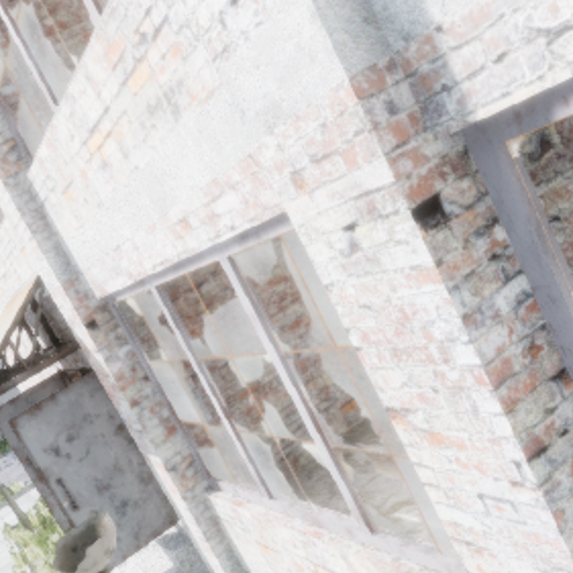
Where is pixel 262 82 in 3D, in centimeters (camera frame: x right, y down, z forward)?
(-12, -70, 244)

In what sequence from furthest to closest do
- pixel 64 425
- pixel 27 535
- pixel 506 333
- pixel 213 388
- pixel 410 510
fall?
1. pixel 27 535
2. pixel 64 425
3. pixel 410 510
4. pixel 213 388
5. pixel 506 333

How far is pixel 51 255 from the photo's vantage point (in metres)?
5.95

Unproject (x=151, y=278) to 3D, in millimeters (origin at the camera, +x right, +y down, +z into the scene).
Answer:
(-1066, -44, 4975)

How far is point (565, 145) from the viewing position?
10542mm

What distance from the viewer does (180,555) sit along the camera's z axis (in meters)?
7.60

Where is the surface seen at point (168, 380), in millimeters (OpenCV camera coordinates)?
(-1213, 961, 6376)

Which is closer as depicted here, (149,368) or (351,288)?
(351,288)

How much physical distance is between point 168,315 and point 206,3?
2.96 metres

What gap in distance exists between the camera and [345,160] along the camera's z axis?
2.31m

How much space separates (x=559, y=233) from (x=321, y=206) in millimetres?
806

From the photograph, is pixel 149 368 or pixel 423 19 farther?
pixel 149 368

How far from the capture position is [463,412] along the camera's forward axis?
2452 millimetres

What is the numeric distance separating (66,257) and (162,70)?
3213 millimetres

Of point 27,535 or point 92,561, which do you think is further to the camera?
point 27,535

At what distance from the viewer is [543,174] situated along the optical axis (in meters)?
2.51

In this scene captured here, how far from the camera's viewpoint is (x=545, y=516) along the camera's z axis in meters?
2.38

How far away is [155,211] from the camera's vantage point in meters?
4.07

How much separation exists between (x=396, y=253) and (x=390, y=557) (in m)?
2.49

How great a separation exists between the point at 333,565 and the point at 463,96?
3.55m

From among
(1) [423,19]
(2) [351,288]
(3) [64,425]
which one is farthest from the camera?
(3) [64,425]

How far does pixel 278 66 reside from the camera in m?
2.34

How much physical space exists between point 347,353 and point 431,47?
6.30 metres
